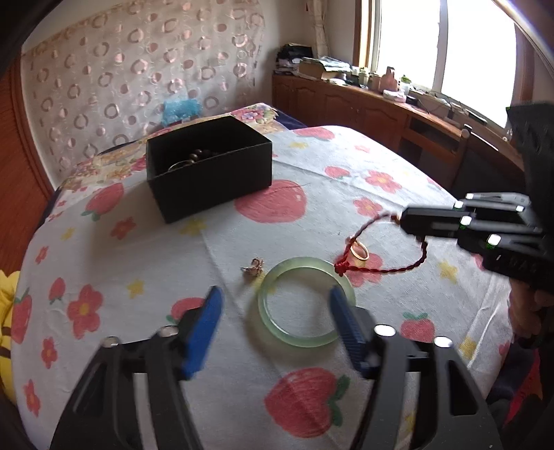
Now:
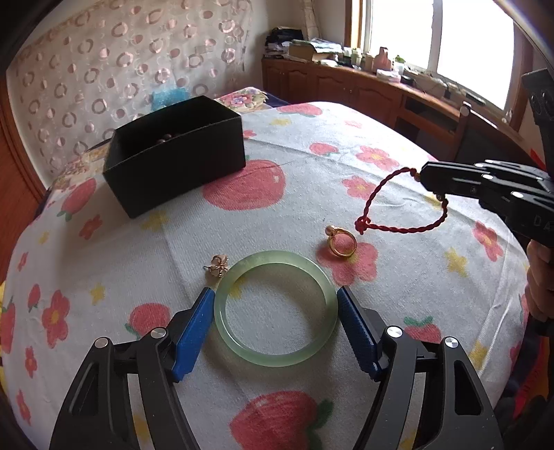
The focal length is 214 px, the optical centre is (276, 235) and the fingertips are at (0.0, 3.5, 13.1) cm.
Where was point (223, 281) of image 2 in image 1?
[266, 280]
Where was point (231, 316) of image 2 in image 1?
[269, 307]
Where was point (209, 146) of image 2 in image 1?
[245, 166]
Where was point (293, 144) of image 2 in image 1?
[311, 166]
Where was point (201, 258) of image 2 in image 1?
[239, 260]
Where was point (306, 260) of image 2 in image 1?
[327, 265]
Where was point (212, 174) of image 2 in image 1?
[243, 191]
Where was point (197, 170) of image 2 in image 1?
[232, 186]
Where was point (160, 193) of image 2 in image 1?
[198, 204]
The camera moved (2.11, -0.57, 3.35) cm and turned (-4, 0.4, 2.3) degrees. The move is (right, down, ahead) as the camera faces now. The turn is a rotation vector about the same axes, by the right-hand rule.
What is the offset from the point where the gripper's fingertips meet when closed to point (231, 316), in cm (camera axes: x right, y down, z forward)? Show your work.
Same point in image 1: (269, 307)
Lens distortion: too large to triangulate
Estimated depth ≈ 11.7 cm
Right of the camera ≈ -2.7 cm
Down from the camera ≈ 4.7 cm
From the fingertips = (right, down, depth) − fingertips = (-2.7, 4.7, 11.7) − (0.0, 3.5, 13.1) = (-2.7, 1.2, -1.4) cm
Would closing now pinch that exact spot? maybe
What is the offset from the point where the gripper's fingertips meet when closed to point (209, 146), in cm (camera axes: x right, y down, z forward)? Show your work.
Same point in image 1: (245, 166)
Lens distortion: too large to triangulate
Estimated depth ≈ 16.6 cm
Right of the camera ≈ -5.8 cm
Down from the camera ≈ -7.7 cm
From the fingertips = (right, down, depth) − fingertips = (-5.8, -7.7, 16.6) − (0.0, 3.5, 13.1) = (-5.8, -11.2, 3.5) cm
Would closing now pinch that exact spot? no
